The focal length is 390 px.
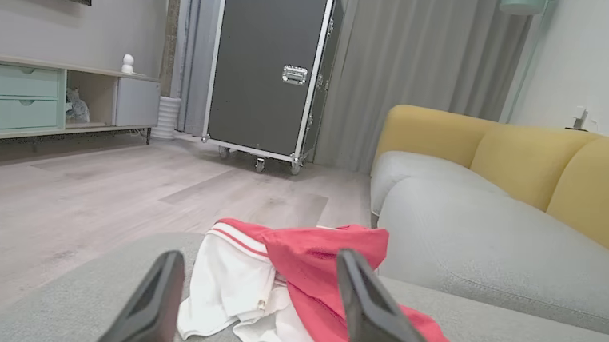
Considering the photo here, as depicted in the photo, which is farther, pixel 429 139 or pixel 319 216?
pixel 429 139

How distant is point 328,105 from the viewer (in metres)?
3.764

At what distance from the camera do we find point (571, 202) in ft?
4.882

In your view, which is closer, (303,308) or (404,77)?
(303,308)

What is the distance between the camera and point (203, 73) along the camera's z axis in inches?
147.16

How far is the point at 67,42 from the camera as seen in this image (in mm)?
2376

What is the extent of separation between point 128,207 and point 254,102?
4.483 ft

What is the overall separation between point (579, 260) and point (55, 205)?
5.323 ft

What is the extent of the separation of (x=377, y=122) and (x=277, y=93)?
132.0 cm

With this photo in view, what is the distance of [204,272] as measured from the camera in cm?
32.8

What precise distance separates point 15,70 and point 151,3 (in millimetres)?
1748

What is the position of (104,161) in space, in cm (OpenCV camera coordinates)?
(-115.5, -6.5, 217.5)

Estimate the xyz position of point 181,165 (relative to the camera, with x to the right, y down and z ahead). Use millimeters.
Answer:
(-799, -41, 2513)

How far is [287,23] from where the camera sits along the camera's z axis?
2622mm

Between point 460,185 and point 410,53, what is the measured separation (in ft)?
7.469

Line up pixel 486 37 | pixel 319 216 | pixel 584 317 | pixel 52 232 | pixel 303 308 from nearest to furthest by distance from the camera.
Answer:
1. pixel 303 308
2. pixel 584 317
3. pixel 52 232
4. pixel 319 216
5. pixel 486 37

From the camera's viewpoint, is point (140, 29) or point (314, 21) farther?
point (140, 29)

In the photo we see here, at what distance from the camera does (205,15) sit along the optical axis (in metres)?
3.693

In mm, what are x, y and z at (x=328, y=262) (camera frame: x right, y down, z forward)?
(19, 73, 308)

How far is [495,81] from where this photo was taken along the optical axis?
3568mm

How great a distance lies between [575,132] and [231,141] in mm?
1920

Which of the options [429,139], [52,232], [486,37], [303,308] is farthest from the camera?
[486,37]

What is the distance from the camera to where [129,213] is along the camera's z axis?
1.498 m
